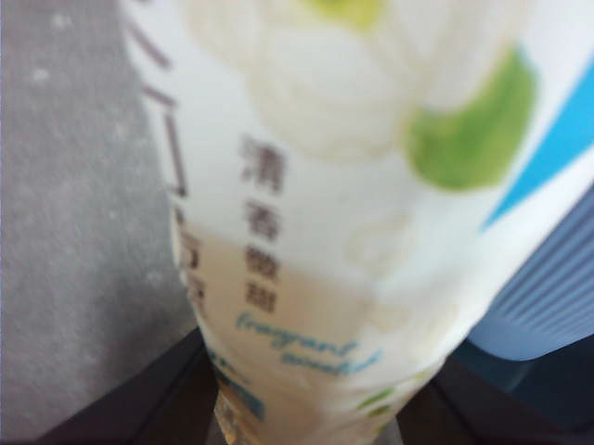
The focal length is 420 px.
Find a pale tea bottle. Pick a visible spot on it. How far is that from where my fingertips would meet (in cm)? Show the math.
Where the fingertips would meet: pixel (307, 324), depth ~ 12.3 cm
Pale tea bottle: pixel (344, 212), depth ~ 4.7 cm
Forward = object depth - fingertip depth = 4.7 - 12.3 = -7.6 cm
Right of the fingertips ~ 0.4 cm
Down from the fingertips ~ -3.1 cm
Total distance = sqrt(forward**2 + right**2 + down**2) = sqrt((-7.6)**2 + 0.4**2 + (-3.1)**2) = 8.2 cm
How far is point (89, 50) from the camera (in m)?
0.29
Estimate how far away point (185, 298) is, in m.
0.19
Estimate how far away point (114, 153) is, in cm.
23.7
